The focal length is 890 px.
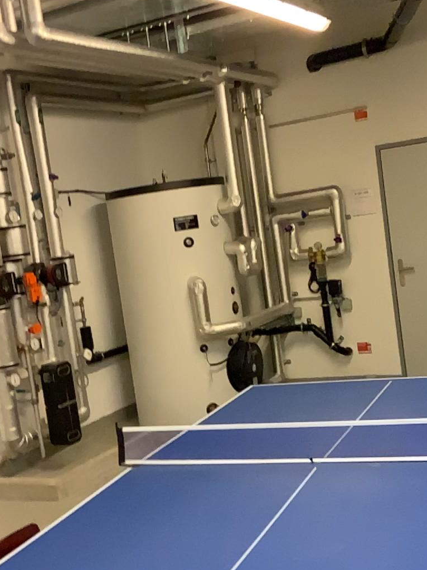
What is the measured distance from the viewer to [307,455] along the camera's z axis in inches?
122

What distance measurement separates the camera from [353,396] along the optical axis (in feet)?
12.8

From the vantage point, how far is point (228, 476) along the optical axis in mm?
3036

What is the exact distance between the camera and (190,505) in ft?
9.25

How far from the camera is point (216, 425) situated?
140 inches

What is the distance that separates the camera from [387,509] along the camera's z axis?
8.34ft
